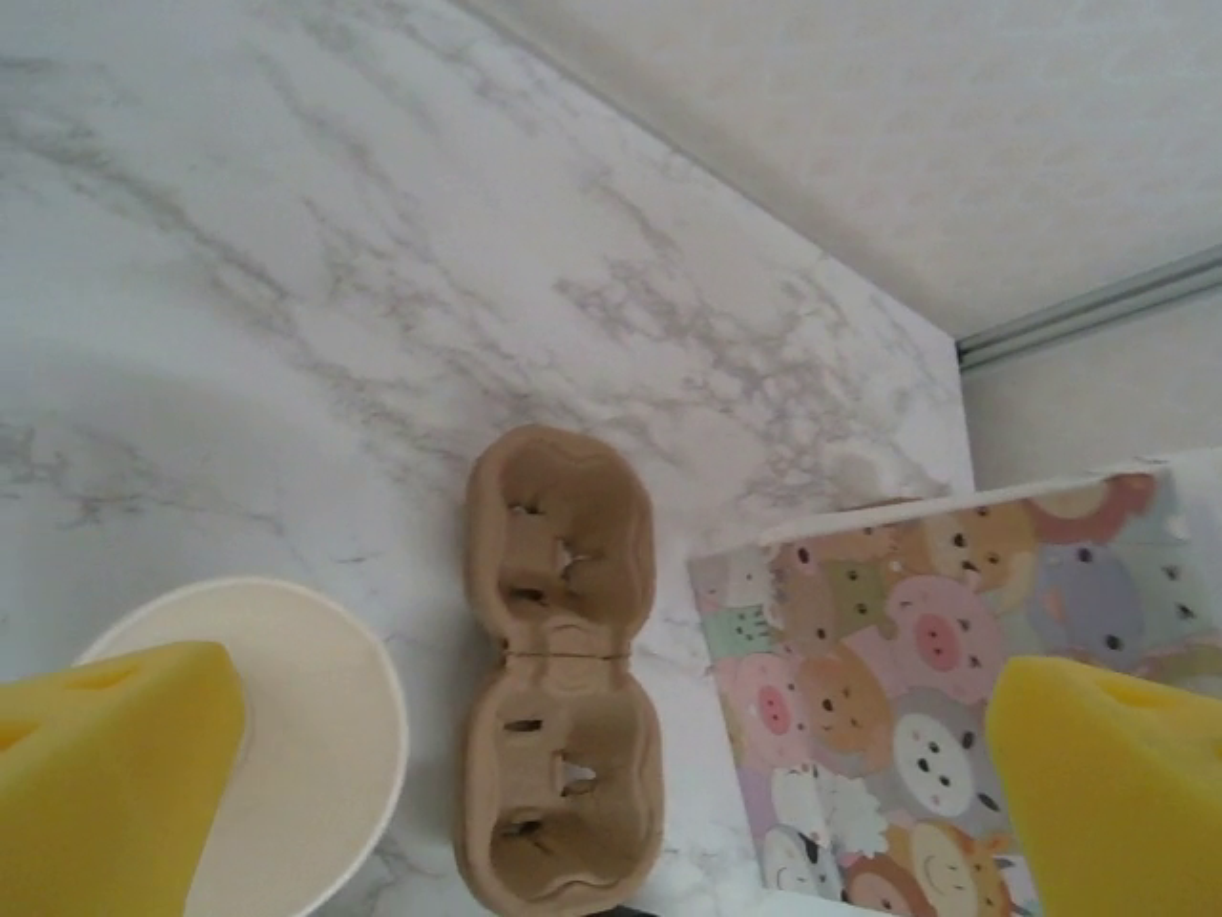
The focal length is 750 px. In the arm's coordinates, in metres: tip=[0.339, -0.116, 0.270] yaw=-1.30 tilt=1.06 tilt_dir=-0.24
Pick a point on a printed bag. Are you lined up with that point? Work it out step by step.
Printed bag: pixel (917, 688)
Where the gripper would land if it went straight down: (264, 703)
Error right in the image ~ 0.301 m
Error up in the image ~ 0.017 m
Image right, in the arm's axes = (cos(yaw), sin(yaw)) = (cos(-1.30), sin(-1.30)) = (0.267, -0.964)
Image up, in the arm's axes = (-sin(yaw), cos(yaw)) = (0.964, 0.267)
Move = error right * image right + error up * image up = 0.301 * (0.267, -0.964) + 0.017 * (0.964, 0.267) = (0.097, -0.286) m
New position = tip + move = (0.339, -0.116) + (0.097, -0.286) = (0.436, -0.402) m
Distance to move = sqrt(0.097**2 + (-0.286)**2) = 0.302 m
Lined up (within 0.02 m)? 0.302 >= 0.02, so no
